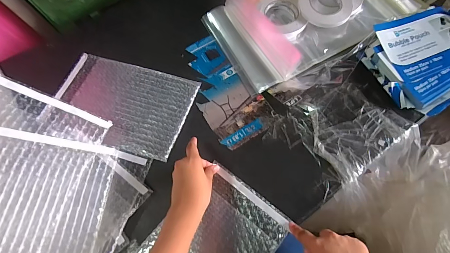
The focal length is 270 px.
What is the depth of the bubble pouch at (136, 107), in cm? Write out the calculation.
Edge pixels: (59, 88), (183, 126)
True size: about 27.6 cm
Apparent size = sqrt((183 - 59)^2 + (126 - 88)^2) = 130 px
Depth = focal length * true size / apparent size = 270 * 27.6 / 130 = 57.3 cm
